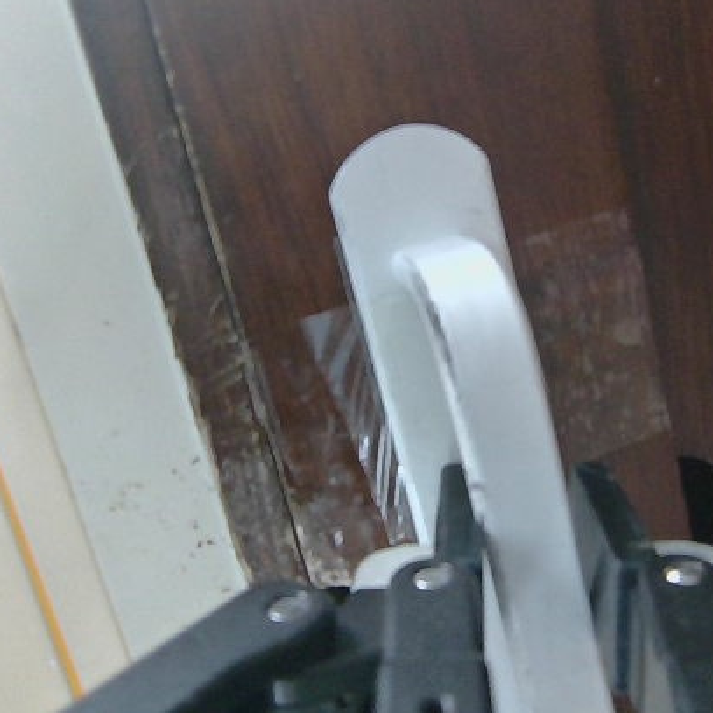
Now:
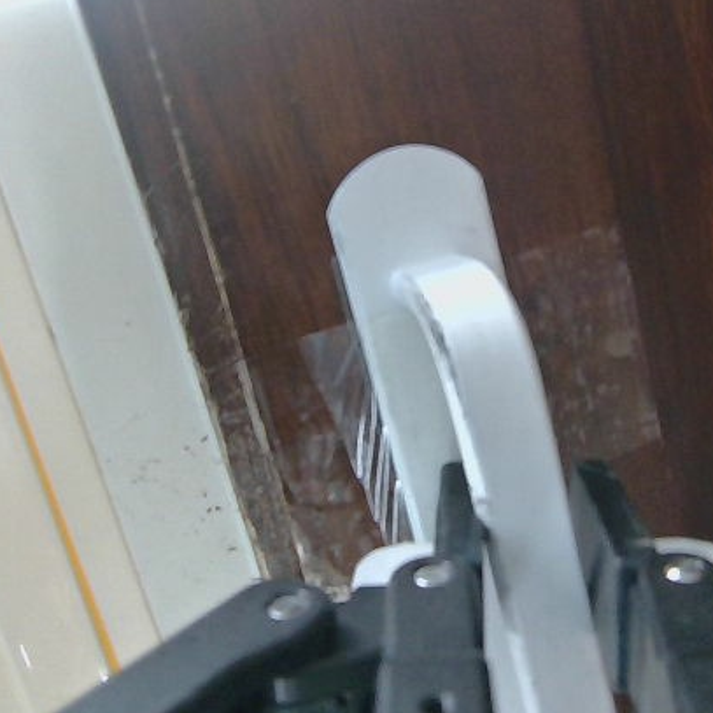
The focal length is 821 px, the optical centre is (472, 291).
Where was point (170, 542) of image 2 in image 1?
[153, 580]
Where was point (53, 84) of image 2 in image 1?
[20, 34]
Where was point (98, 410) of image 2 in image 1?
[71, 424]
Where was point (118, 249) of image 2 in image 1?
[95, 234]
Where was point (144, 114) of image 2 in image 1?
[128, 72]
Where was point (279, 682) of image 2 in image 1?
on the gripper
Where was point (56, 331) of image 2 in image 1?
[22, 330]
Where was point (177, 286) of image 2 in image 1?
[165, 279]
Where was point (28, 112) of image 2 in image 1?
out of view
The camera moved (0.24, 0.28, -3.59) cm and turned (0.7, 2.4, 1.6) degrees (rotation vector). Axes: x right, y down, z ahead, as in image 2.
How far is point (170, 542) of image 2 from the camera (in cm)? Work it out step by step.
In image 1: (153, 580)
Lens distortion: small
Without the rotation = (153, 580) rotated by (-0.7, -2.4, -1.6) degrees = (120, 606)
Parallax in y = 606 - 542 = 64 px
Pixels from centre = 606 - 291 = 315 px
Depth = (focal length * move down - pixels from centre * move ahead) / parallax = (821 * 0.28 - 315 * (-3.59)) / 64 = (229.88 - (-1130.85)) / 64 = 1360.73 / 64 = 21.3 cm
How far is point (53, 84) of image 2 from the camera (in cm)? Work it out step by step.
In image 1: (20, 34)
Lens distortion: small
Without the rotation = (20, 34) rotated by (-0.7, -2.4, -1.6) degrees = (-31, 52)
Parallax in x = -31 - 53 = -84 px
Pixels from centre = -31 - 472 = -503 px
Depth = (focal length * move right - pixels from centre * move ahead) / parallax = (821 * 0.24 - (-503) * (-3.59)) / (-84) = (197.04 - 1805.77) / (-84) = -1608.73 / (-84) = 19.2 cm
